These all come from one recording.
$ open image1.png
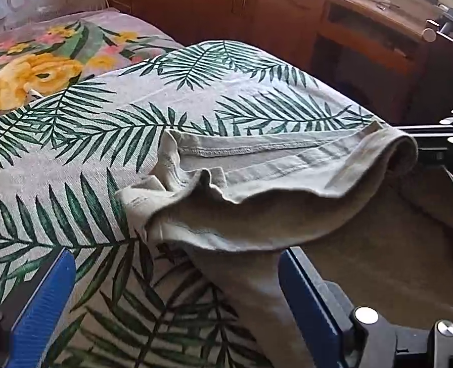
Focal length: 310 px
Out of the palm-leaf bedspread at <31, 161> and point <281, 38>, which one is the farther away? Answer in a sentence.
Of the palm-leaf bedspread at <31, 161> and point <281, 38>, the one with the larger depth is point <281, 38>.
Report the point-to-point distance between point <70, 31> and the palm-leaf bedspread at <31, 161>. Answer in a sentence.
The straight-line distance between point <70, 31> and the palm-leaf bedspread at <31, 161> is 0.976m.
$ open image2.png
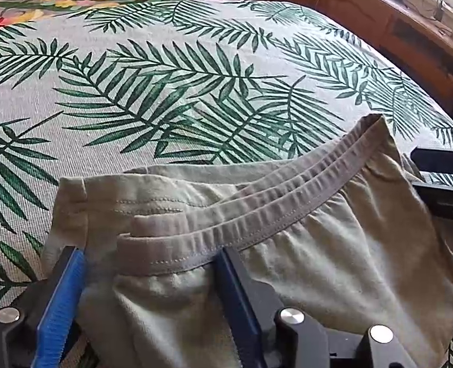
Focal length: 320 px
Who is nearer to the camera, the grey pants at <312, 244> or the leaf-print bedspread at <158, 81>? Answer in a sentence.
Of the grey pants at <312, 244> and the leaf-print bedspread at <158, 81>, the camera is closer to the grey pants.
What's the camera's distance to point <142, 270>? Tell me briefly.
The distance between the lens and point <142, 270> is 0.102m.
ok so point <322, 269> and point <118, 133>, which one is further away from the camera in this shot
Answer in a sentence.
As for point <322, 269> and point <118, 133>, the farther away is point <118, 133>.
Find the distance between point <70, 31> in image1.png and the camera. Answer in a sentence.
Seen from the camera, point <70, 31> in image1.png lies at a depth of 0.900m.
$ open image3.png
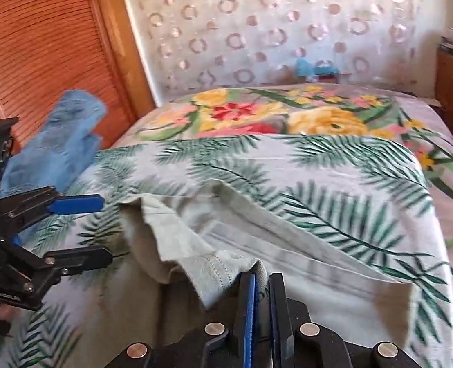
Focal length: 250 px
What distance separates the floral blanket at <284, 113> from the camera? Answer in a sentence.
The range from the camera to the floral blanket at <284, 113> is 1.017m.
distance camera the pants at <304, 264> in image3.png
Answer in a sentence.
Along the camera's viewing axis, the pants at <304, 264> in image3.png is 0.168m out.
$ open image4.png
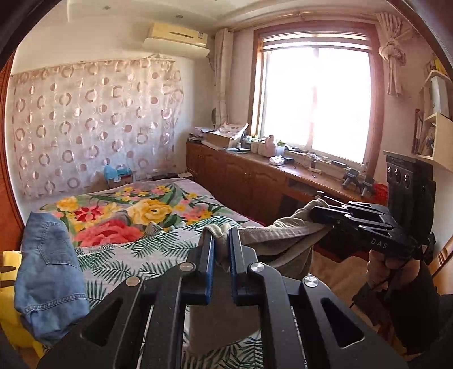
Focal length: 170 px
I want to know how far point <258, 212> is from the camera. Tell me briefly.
Looking through the camera, point <258, 212> is about 1.605m away.
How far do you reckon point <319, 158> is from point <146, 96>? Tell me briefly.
The Euclidean distance from point <319, 158> to point <146, 96> measures 1.893m.
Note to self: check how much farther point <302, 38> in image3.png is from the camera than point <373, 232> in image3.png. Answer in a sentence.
From the viewpoint, point <302, 38> in image3.png is farther than point <373, 232> in image3.png by approximately 1.524m.
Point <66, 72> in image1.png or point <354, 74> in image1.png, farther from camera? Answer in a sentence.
When point <66, 72> in image1.png and point <354, 74> in image1.png are compared by camera distance, the farther is point <354, 74> in image1.png.
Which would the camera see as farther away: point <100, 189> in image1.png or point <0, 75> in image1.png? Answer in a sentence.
Comparing how far point <100, 189> in image1.png and point <0, 75> in image1.png are from the camera, the farther is point <0, 75> in image1.png.
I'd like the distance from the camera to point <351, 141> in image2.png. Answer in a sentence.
Point <351, 141> in image2.png has a depth from the camera of 0.167m.
